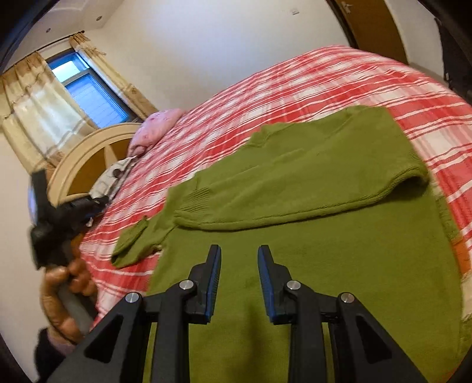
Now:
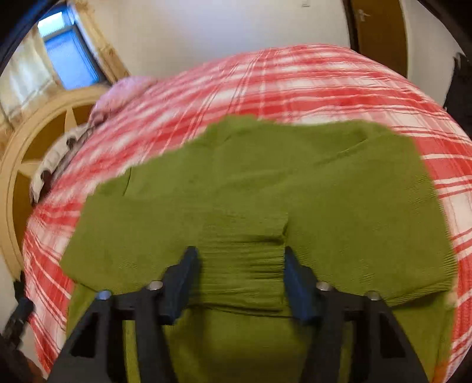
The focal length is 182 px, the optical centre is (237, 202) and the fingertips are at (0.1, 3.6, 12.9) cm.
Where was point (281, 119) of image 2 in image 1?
[300, 120]
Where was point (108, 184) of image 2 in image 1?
[180, 188]
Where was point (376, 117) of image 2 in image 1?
[363, 102]
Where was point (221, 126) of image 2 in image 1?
[262, 132]
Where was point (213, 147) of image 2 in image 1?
[260, 145]
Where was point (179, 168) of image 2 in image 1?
[239, 163]
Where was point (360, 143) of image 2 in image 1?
[348, 121]
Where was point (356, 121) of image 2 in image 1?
[346, 109]
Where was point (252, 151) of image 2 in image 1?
[286, 142]
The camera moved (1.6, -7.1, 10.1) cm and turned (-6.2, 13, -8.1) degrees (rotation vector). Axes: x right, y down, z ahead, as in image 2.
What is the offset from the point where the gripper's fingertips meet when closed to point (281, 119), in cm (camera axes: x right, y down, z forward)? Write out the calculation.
Match in image 1: (300, 120)
Lens distortion: too large to triangulate
Depth ≈ 23.8 cm
Right of the camera ≈ 6.4 cm
Down from the camera ≈ -12.2 cm
Offset = (right, down, depth) - fingertips = (6.4, -12.2, 23.8) - (0.1, 3.6, 12.9) = (6.3, -15.8, 10.9) cm
Between the fingers? no
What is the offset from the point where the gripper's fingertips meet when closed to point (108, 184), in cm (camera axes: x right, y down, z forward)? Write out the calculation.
Match in image 1: (180, 188)
Lens distortion: significant, but it mostly cancels in the depth
Without the rotation = (180, 188) rotated by (6.2, -13, 8.1) degrees = (133, 153)
Disparity in y = 153 - 184 = -31 px
Pixels from centre = 153 - 202 = -49 px
Depth = (focal length · move down - pixels from centre · move ahead) / disparity = (182 · (-7.1) - (-49) · 10.1) / (-31) = (-1292.2 - (-494.9)) / (-31) = -797.3 / (-31) = 25.7 cm
Right of the camera ≈ -22.6 cm
Down from the camera ≈ -3.1 cm
Offset = (right, down, depth) - fingertips = (-22.6, -3.1, 25.7) - (0.1, 3.6, 12.9) = (-22.7, -6.7, 12.8) cm
Between the fingers? no
